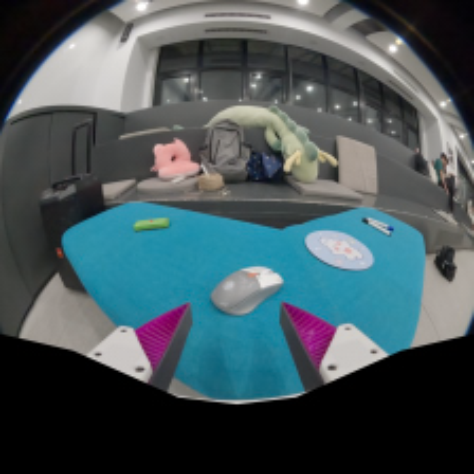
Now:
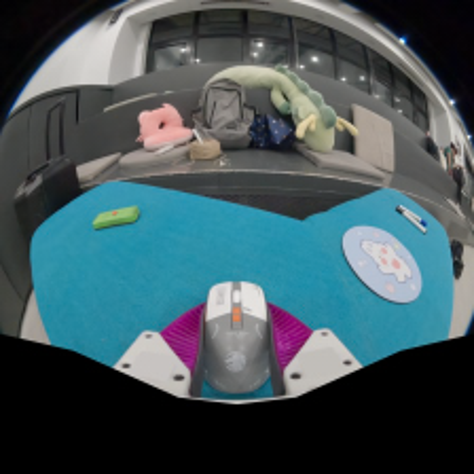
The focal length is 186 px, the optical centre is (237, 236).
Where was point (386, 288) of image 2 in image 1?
[335, 261]
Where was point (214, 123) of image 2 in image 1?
[218, 160]
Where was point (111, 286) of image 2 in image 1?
[157, 258]
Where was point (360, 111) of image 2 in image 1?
[344, 141]
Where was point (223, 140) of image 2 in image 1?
[225, 174]
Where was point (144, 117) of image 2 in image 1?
[159, 150]
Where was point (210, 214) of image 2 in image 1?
[219, 225]
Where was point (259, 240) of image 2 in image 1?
[250, 237]
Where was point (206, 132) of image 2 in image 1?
[211, 167]
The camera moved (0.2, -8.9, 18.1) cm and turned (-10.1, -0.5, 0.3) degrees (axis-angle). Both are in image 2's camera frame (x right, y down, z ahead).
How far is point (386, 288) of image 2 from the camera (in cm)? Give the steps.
In image 1: (335, 261)
Lens distortion: too large to triangulate
Depth by eye ≈ 20.0 cm
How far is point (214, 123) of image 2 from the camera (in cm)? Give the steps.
In image 1: (218, 160)
Lens distortion: too large to triangulate
Depth by eye ≈ 84.2 cm
